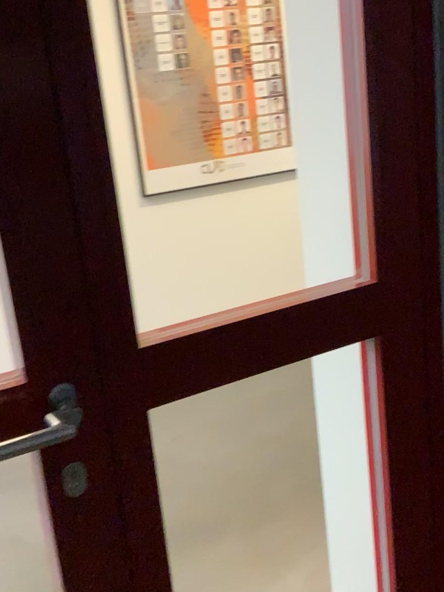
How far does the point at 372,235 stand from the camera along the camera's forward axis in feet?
4.03

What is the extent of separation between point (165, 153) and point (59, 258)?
9.78 feet

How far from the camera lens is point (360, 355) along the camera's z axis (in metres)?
1.31

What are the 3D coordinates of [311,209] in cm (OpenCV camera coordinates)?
(21, -20, 184)

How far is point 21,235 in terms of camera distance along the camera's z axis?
0.98 meters

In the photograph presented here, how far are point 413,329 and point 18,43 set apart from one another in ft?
2.49

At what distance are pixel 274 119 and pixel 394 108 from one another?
3144mm

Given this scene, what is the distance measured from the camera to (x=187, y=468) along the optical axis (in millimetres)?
3022

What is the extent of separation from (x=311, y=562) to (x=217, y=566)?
28cm

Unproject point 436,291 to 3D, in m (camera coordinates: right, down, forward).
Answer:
(0.36, -0.01, 1.33)

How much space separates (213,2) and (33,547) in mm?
2648

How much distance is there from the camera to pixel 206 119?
4018mm

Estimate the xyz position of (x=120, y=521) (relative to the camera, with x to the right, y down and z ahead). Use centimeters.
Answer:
(-14, 31, 114)

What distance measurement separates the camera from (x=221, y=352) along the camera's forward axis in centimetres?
115

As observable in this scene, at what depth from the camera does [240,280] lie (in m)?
4.36

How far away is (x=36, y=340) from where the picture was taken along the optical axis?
1012 millimetres

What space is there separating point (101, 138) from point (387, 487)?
753 millimetres

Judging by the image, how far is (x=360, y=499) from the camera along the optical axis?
1.83m
